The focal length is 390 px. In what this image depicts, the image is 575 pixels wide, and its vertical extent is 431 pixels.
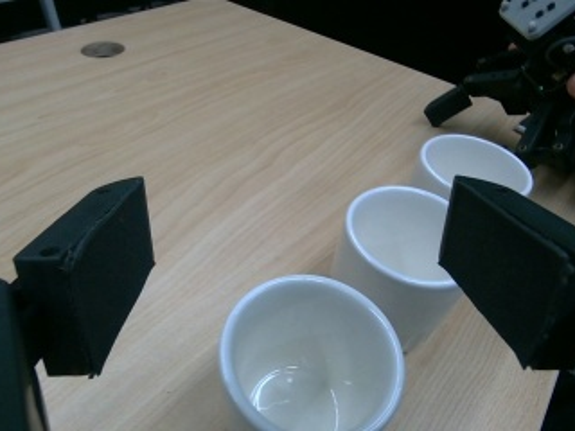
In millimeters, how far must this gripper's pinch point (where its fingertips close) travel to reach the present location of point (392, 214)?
111

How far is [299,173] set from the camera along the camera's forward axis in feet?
1.04

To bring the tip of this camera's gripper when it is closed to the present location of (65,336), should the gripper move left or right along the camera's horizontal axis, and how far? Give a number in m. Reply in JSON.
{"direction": "left", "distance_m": 0.041}

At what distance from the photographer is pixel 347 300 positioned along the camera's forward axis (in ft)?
0.50

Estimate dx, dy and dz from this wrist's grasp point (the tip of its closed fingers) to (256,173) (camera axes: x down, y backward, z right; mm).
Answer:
(-29, -204, -27)

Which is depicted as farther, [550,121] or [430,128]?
[430,128]

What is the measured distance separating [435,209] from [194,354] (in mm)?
144

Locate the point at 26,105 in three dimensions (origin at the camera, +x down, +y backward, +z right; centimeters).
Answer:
(-10.3, -35.2, -24.3)

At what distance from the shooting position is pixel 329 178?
0.32 metres

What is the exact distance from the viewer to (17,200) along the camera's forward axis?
26.5cm

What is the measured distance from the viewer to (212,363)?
0.648ft

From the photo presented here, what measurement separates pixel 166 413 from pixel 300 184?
18.6 centimetres

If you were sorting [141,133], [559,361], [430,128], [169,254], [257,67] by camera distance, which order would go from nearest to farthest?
[559,361]
[169,254]
[141,133]
[430,128]
[257,67]

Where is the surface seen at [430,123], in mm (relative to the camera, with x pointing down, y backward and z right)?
(-93, -396, 143)

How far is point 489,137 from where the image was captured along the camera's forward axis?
15.16 inches

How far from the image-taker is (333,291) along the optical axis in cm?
15.5

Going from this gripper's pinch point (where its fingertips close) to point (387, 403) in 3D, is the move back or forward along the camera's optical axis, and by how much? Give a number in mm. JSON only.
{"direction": "forward", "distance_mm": 21}

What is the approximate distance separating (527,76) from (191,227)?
0.29m

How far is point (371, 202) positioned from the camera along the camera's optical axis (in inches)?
7.76

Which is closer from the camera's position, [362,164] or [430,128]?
[362,164]

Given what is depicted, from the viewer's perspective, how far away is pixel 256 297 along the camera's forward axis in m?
0.15

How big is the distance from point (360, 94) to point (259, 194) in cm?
20.3

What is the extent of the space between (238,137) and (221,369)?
250 millimetres

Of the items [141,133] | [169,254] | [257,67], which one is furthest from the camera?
[257,67]

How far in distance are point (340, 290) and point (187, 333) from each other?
0.10m

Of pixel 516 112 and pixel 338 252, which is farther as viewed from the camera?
pixel 516 112

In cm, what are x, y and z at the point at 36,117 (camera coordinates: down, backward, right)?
(-8.8, -34.0, -22.5)
